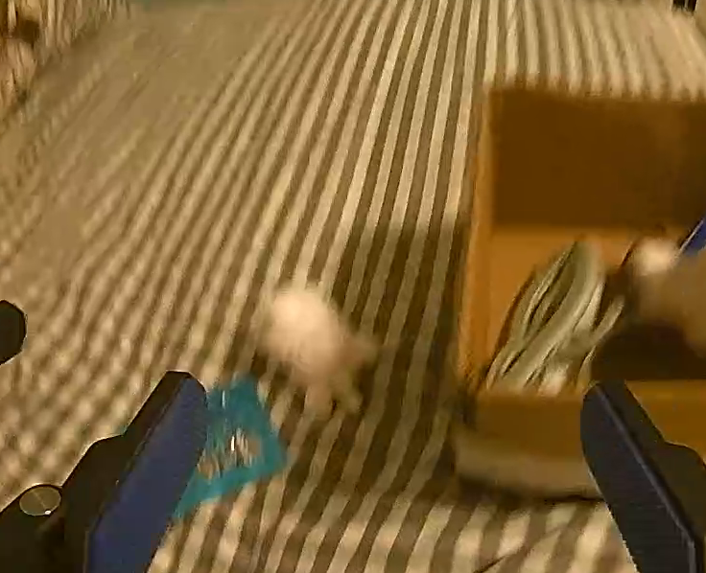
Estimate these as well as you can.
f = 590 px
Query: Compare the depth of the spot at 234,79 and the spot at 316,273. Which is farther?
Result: the spot at 234,79
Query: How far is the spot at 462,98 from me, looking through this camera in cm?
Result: 46.0 centimetres
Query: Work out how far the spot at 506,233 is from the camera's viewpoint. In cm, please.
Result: 36.5 centimetres
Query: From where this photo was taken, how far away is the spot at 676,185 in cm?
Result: 31.8 centimetres
